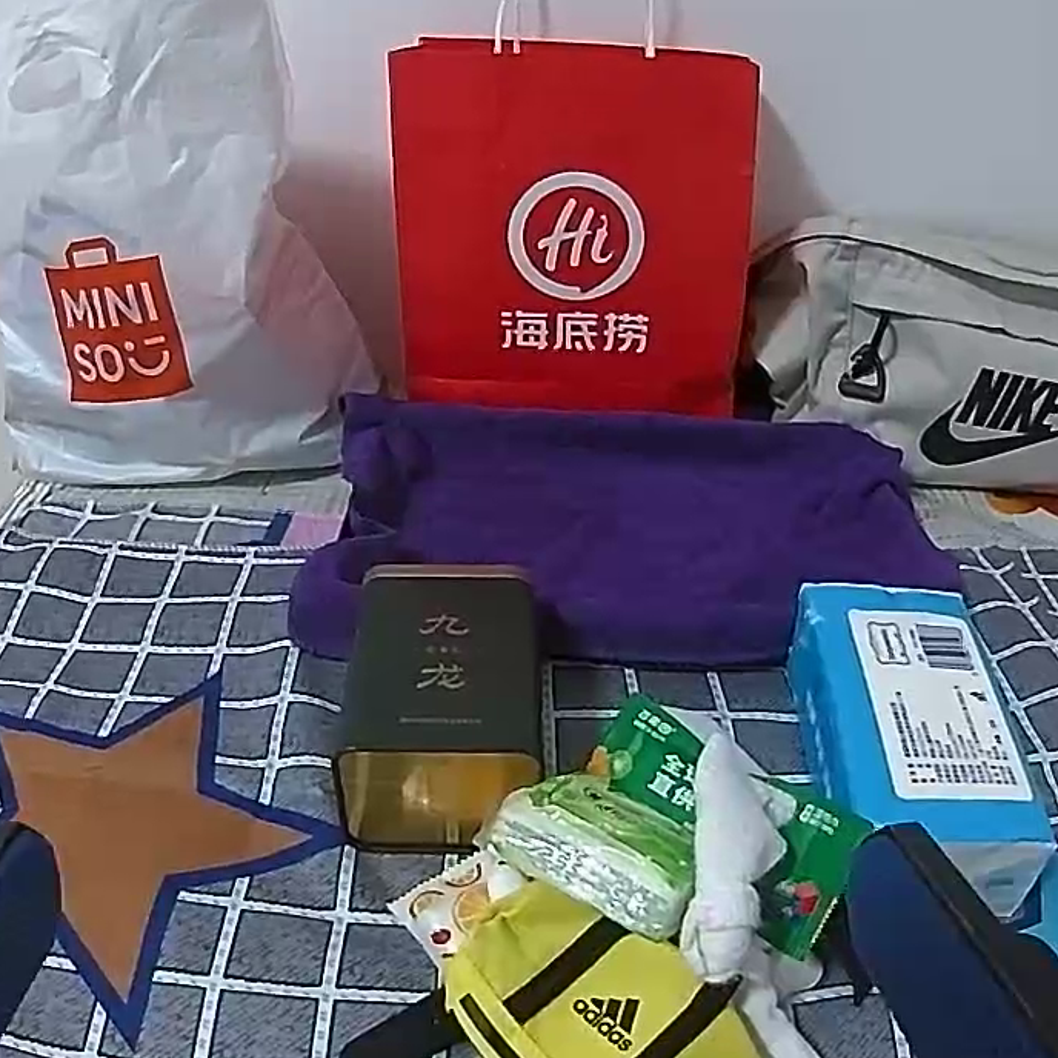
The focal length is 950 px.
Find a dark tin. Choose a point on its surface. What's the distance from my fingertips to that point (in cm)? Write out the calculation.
Where the fingertips would meet: pixel (454, 807), depth: about 13.1 cm
Dark tin: pixel (440, 709), depth: about 36.2 cm
Forward = object depth - fingertip depth = 36.2 - 13.1 = 23.1 cm
Right of the fingertips: about -0.6 cm
Down from the fingertips: about 2.3 cm
Total distance = sqrt(forward^2 + right^2 + down^2) = sqrt(23.1^2 + (-0.6)^2 + 2.3^2) = 23.2 cm
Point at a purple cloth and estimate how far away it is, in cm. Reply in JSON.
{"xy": [628, 522], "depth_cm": 57.5}
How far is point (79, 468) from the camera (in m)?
0.609
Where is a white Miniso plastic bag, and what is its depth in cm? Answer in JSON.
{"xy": [143, 246], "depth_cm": 49.0}
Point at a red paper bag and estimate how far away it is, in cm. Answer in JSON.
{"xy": [571, 231], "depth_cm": 56.3}
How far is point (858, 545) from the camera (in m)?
0.540
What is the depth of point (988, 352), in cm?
56.6
